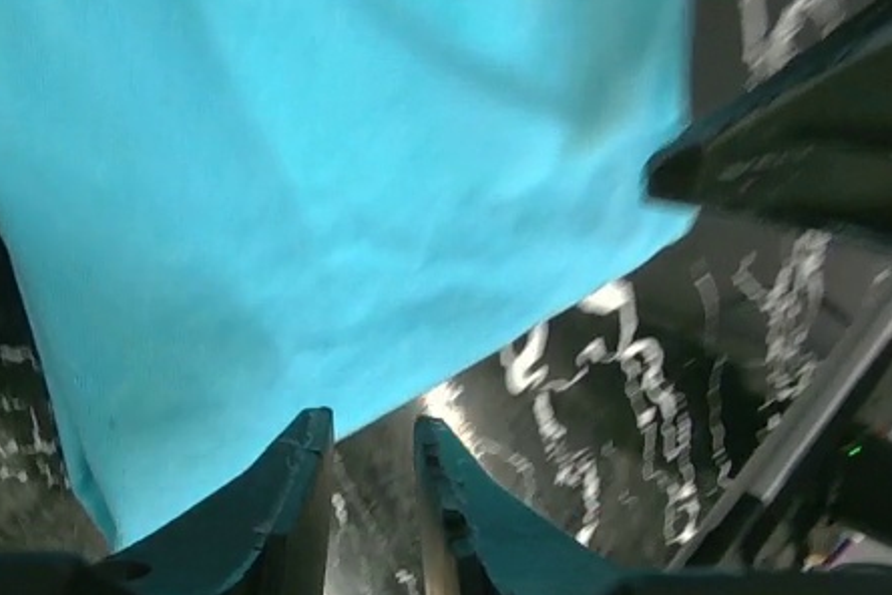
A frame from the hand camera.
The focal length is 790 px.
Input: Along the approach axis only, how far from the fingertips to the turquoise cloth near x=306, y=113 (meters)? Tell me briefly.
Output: That'd be 0.07 m.
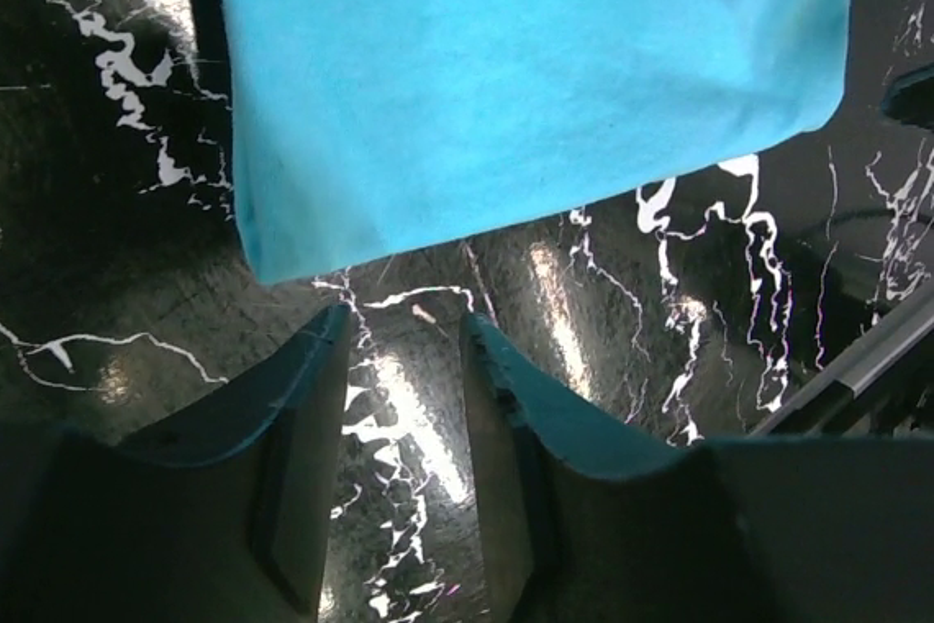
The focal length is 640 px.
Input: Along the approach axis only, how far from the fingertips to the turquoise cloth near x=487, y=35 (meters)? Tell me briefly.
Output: That'd be 0.06 m.
